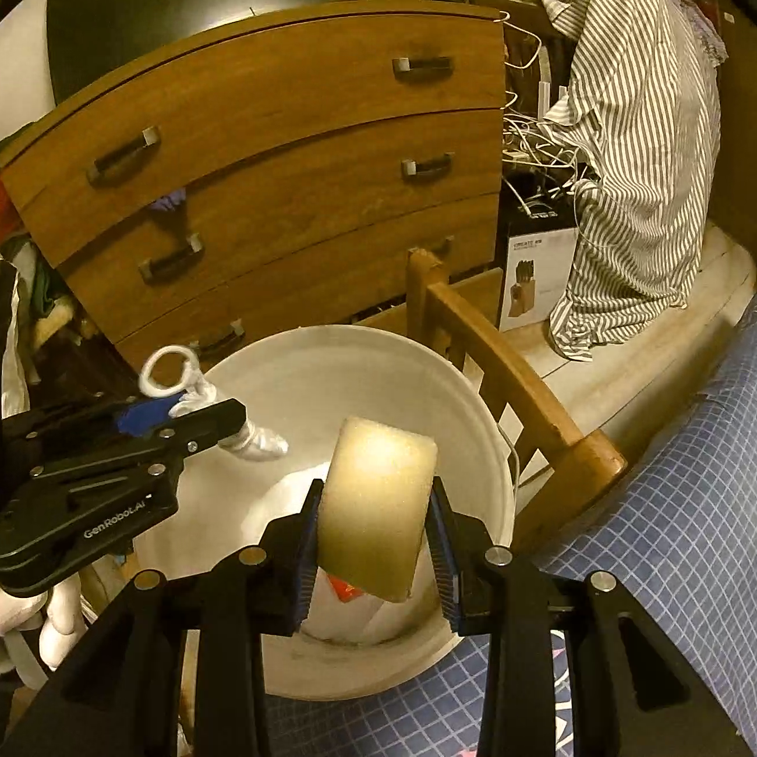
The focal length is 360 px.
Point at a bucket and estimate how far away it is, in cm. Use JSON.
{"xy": [300, 382], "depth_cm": 26.3}
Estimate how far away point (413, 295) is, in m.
0.29
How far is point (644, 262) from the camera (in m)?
0.71
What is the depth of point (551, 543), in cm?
19.1
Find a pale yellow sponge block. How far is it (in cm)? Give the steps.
Location: (377, 487)
Edges: (322, 497), (424, 521)
Size in pixels = √((424 - 322)² + (521 - 497)²) = 105 px
Real size ≈ 3.5 cm
Depth = focal length × real size / size in pixels = 360 × 3.5 / 105 = 12.0 cm
